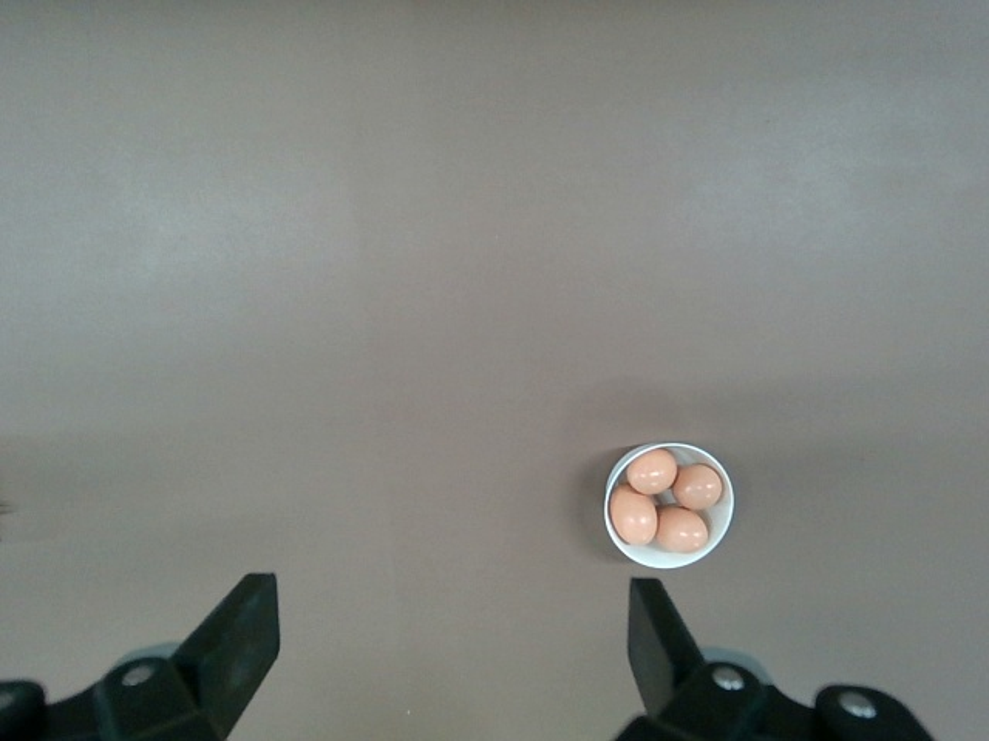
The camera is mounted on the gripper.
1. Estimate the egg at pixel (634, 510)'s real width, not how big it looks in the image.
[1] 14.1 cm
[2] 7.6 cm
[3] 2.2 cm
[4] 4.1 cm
4
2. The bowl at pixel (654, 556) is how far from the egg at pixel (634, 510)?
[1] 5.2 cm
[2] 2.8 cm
1
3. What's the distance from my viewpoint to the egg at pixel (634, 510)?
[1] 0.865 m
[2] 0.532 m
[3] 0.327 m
2
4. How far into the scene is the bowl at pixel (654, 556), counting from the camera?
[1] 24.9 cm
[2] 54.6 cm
2
